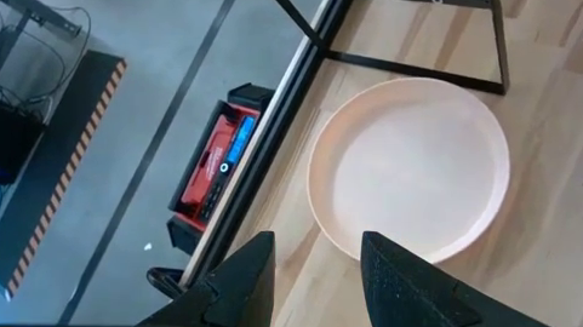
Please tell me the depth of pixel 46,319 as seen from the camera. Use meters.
Maybe 1.903 m.
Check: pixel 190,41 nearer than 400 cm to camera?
yes
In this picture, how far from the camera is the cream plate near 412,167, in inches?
The depth is 15.0 in.
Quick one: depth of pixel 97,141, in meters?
It's roughly 2.182 m from the lens.
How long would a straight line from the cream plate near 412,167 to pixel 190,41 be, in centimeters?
I'd say 190.8 cm.
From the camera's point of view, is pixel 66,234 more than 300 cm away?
no
